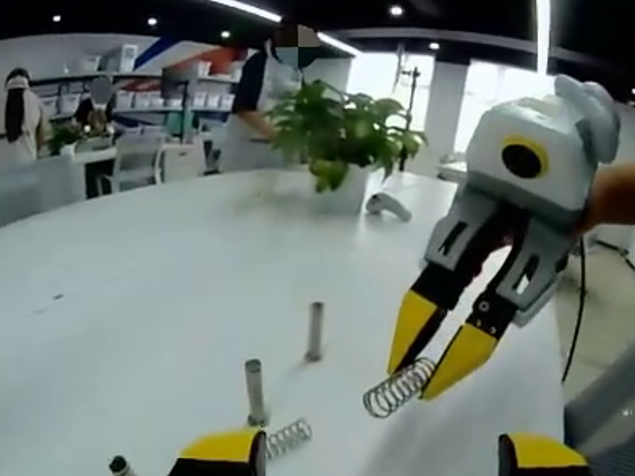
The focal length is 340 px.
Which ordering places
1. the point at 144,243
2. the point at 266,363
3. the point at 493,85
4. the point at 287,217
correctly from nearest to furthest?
the point at 266,363 → the point at 144,243 → the point at 287,217 → the point at 493,85

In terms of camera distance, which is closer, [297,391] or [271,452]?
[271,452]

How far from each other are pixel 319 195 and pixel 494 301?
0.683 m

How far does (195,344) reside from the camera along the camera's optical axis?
317 mm

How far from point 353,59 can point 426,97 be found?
1383 mm

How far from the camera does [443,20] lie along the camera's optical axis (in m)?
3.929

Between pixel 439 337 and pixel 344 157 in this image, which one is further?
pixel 344 157

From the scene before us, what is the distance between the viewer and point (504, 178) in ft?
0.561

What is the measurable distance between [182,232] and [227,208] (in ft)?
0.663

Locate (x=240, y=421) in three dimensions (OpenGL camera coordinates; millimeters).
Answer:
(-64, -134, -228)

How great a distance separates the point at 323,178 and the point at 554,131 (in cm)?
65.9

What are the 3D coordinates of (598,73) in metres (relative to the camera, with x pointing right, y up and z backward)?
(3.804, 2.594, -3.280)

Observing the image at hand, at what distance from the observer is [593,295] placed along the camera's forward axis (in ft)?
8.095

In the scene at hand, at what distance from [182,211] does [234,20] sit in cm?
527.2

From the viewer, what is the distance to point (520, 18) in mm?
3136

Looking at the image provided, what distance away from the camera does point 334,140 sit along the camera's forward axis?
0.768m

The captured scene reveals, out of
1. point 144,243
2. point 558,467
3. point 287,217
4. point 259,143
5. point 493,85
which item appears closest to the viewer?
point 558,467

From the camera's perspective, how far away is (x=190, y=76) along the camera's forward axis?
337.5 cm

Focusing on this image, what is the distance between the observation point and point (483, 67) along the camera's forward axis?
4350 mm

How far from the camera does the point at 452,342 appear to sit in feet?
0.530

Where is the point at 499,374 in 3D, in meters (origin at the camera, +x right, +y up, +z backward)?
(0.176, -0.134, -0.282)

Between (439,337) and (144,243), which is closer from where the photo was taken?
(439,337)

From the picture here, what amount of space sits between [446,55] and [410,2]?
49.73 inches
